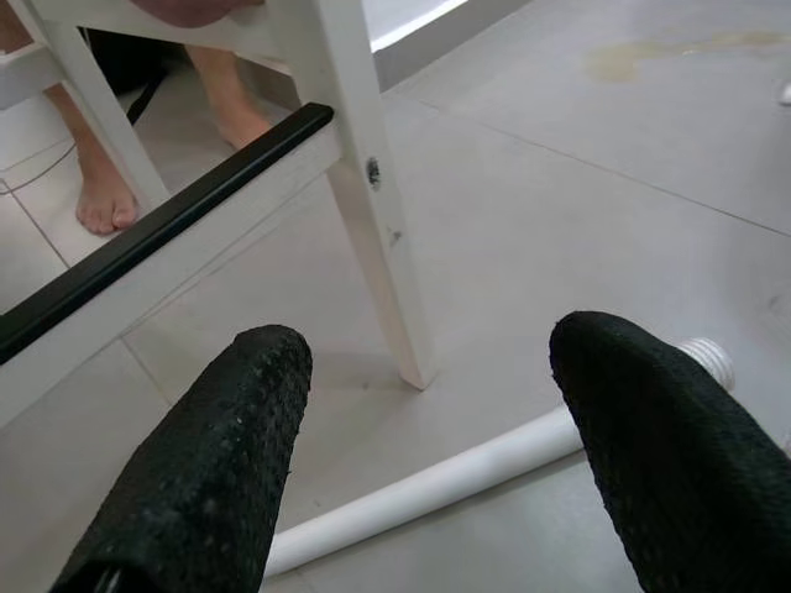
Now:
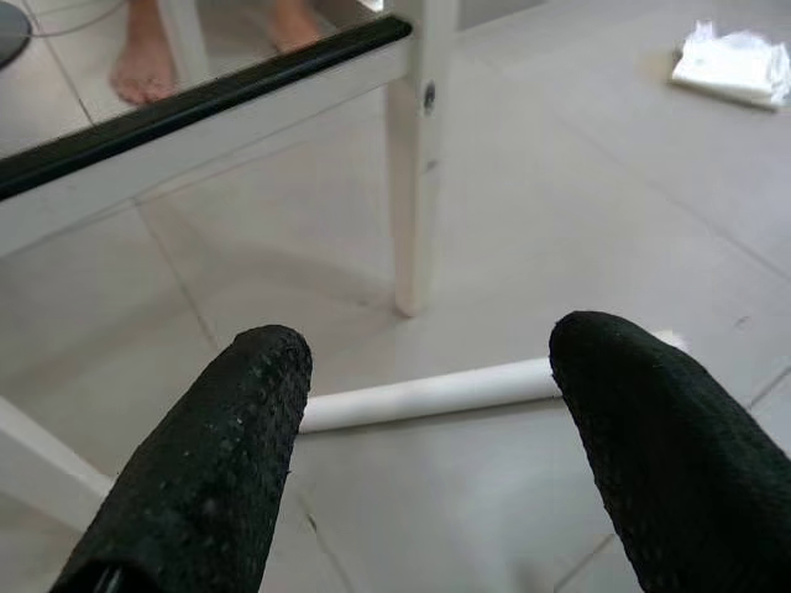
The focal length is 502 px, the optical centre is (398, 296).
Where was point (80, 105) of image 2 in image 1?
[54, 250]
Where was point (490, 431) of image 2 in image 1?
[533, 499]
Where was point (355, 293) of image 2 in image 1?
[357, 377]
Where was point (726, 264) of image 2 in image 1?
[735, 249]
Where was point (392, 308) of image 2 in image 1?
[399, 383]
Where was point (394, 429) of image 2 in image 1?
[430, 520]
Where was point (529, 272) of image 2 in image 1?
[532, 309]
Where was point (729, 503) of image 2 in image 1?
on the gripper
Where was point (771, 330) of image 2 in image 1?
out of view
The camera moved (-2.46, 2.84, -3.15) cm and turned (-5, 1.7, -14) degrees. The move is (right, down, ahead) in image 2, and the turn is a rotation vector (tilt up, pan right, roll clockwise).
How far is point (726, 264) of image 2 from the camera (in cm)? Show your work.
In image 1: (735, 249)
Lens distortion: small
Without the rotation = (735, 249) rotated by (5, -1.7, 14) degrees = (722, 287)
Parallax in y = 287 − 264 = 23 px
Pixels from centre = 287 − 296 = -9 px
Depth = (focal length × move down − pixels from centre × move ahead) ÷ parallax = (502 × 2.84 − (-9) × (-3.15)) ÷ 23 = (1425.68 − 28.35) ÷ 23 = 1397.33 ÷ 23 = 60.8 cm
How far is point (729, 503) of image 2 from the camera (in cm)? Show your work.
In image 1: it moves with the camera, so can't triangulate
Estimated depth ≈ 5.7 cm
